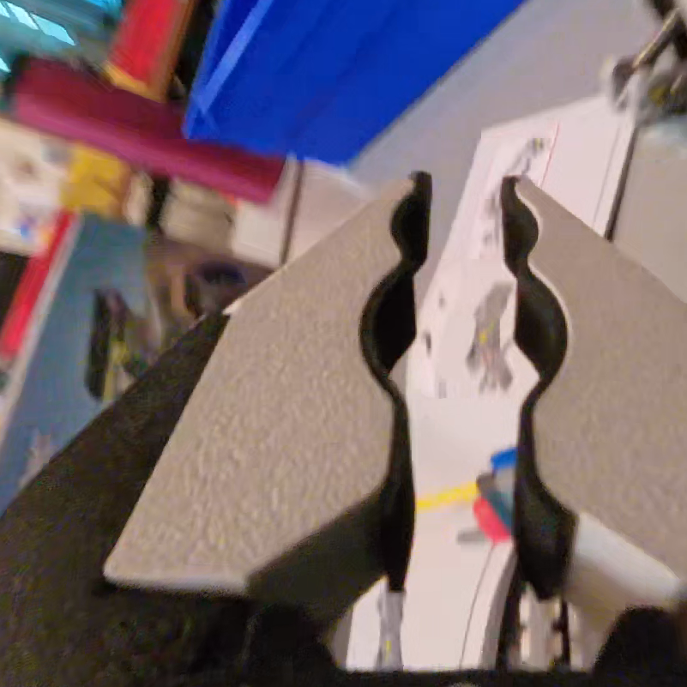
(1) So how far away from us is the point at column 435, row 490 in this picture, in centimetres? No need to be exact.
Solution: 26 cm
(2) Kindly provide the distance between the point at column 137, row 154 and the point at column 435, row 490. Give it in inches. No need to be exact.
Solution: 17 in
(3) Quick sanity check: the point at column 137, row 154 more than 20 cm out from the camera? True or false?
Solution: true
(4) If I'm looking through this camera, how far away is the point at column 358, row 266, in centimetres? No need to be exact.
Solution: 11 cm
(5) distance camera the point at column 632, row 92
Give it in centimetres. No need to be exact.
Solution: 16 cm
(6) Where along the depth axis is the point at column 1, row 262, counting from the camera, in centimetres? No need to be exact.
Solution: 270 cm
